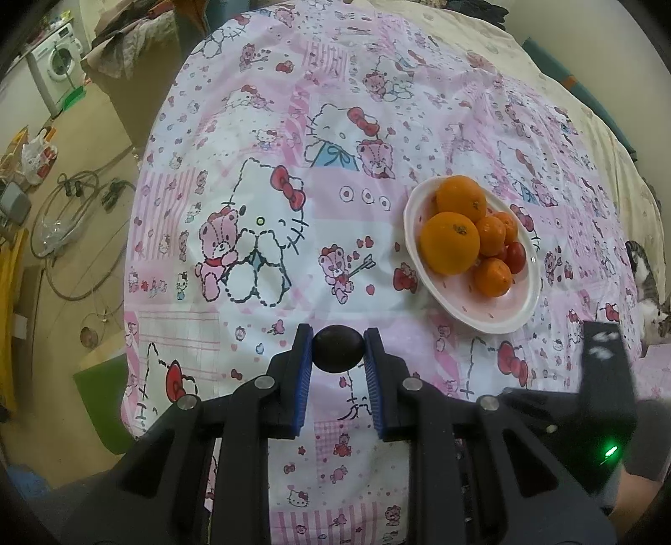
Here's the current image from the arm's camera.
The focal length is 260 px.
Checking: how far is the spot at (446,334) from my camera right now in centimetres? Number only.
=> 23.3
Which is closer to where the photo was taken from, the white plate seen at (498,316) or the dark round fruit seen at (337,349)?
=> dark round fruit
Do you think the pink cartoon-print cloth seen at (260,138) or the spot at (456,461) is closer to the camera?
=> spot at (456,461)
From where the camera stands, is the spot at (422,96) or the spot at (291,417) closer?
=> spot at (291,417)
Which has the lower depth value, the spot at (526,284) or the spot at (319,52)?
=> spot at (526,284)
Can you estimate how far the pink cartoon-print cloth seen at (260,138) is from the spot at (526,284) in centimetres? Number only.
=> 35.1
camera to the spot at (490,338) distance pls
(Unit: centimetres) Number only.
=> 23.8
